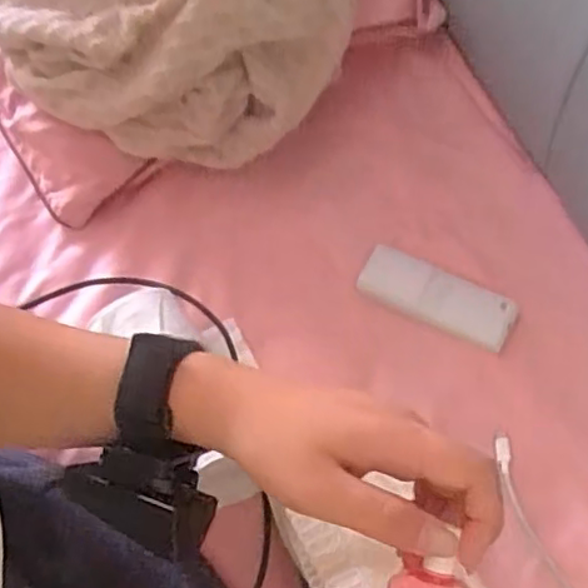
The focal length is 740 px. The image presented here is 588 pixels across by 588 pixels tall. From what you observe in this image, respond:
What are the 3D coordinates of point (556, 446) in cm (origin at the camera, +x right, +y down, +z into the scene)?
(20.2, 11.9, 56.3)

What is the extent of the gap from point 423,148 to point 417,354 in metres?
0.188

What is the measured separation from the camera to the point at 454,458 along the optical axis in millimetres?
294

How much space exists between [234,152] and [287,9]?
0.385 feet

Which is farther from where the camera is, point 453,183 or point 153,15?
point 453,183

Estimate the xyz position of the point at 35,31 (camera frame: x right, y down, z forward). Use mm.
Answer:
(-192, -190, 583)

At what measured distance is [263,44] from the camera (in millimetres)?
585

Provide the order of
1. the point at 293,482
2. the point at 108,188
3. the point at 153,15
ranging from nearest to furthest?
the point at 293,482
the point at 153,15
the point at 108,188

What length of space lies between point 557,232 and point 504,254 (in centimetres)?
4.5

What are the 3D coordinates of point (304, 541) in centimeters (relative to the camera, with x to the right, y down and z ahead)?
(0.7, 16.4, 47.2)

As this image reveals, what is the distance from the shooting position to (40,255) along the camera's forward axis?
0.634 meters

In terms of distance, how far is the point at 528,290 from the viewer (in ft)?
2.024

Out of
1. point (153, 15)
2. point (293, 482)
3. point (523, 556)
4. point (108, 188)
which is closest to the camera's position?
point (293, 482)

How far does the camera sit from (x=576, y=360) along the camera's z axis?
0.587 metres

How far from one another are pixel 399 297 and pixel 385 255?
0.120 feet

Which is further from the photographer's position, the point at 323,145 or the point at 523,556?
the point at 323,145

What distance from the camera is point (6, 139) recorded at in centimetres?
67.1

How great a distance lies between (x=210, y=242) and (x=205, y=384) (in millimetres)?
353

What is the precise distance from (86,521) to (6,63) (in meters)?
0.390

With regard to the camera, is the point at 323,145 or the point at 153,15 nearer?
the point at 153,15

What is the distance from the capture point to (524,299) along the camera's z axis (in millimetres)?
616

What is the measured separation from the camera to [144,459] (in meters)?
0.330

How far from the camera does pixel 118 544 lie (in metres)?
0.435
